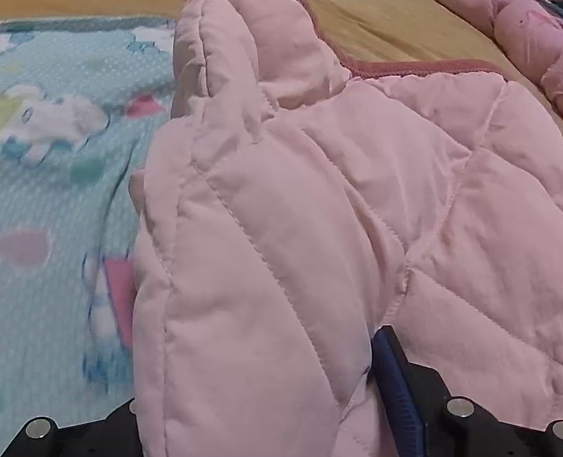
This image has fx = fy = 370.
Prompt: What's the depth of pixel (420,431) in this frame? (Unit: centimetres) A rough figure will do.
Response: 7 cm.

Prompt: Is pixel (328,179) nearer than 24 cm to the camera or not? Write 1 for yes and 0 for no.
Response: 1

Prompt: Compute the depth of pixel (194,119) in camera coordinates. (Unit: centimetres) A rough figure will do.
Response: 10 cm.

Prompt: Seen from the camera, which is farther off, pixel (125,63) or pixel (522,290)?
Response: Pixel (125,63).

